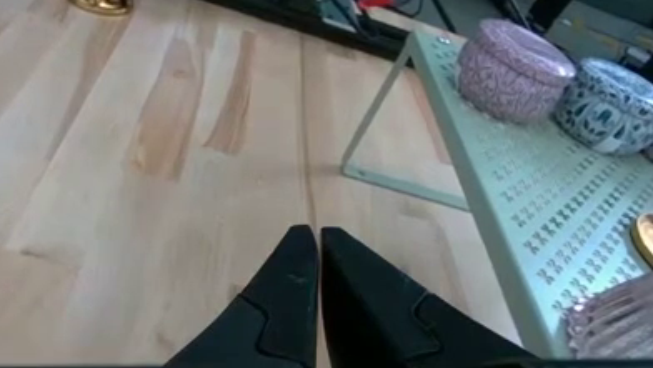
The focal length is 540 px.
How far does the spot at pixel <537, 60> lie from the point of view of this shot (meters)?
The depth is 0.299 m.
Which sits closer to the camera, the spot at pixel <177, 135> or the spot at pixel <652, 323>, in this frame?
Going with the spot at pixel <652, 323>.
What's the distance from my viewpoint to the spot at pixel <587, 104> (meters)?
The spot at pixel <587, 104> sits about 0.326 m away.
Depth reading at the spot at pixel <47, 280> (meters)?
I'd estimate 0.279 m.
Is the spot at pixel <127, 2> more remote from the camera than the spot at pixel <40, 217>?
yes
